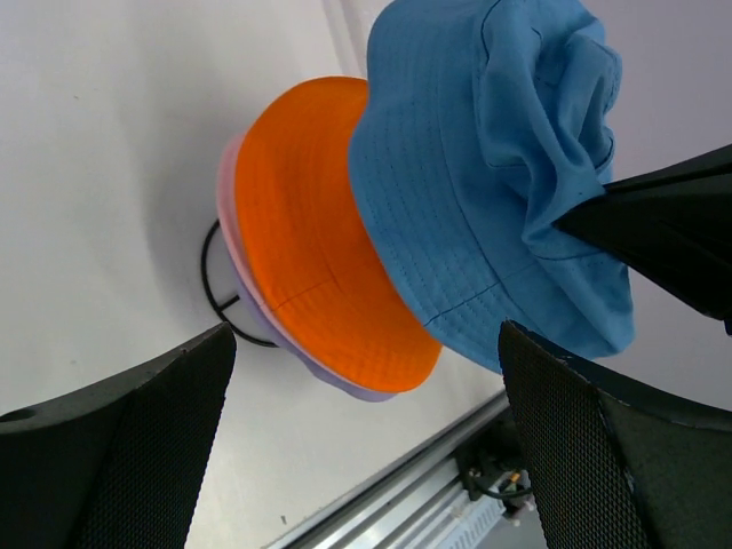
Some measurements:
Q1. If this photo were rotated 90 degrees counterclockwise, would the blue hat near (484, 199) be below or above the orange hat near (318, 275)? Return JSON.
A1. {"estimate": "above"}

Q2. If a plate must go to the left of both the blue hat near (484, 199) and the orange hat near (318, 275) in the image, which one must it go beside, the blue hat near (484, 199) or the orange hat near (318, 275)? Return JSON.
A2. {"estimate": "the orange hat"}

